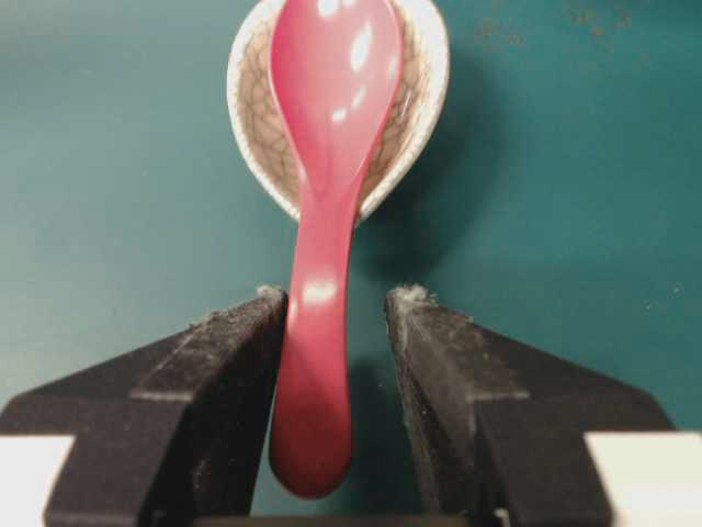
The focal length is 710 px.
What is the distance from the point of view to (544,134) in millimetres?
210

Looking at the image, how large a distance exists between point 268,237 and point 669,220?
0.109 m

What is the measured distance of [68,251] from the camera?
0.211 metres

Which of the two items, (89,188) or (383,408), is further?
(89,188)

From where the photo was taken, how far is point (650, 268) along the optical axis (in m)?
0.185

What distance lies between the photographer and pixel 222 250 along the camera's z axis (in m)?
0.201

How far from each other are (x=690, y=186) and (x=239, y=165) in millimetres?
129

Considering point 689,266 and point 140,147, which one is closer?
point 689,266

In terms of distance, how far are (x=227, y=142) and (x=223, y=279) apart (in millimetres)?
50

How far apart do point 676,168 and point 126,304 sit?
15.7 centimetres

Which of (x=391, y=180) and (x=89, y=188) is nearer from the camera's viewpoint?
(x=391, y=180)

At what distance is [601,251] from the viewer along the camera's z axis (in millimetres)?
189

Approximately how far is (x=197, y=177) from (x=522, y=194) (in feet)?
0.317

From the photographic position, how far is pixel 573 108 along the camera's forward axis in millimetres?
213

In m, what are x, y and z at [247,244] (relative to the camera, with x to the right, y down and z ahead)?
(-0.028, -0.008, 0.201)

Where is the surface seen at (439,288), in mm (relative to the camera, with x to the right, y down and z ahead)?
(25, 4, 189)

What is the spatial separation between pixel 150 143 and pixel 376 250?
0.085 m

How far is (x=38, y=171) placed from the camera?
229 mm

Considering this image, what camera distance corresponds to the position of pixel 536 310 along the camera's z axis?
0.183 meters

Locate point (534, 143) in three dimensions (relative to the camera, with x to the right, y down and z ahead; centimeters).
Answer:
(5.5, -3.8, 20.9)

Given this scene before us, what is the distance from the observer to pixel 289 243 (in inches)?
7.82
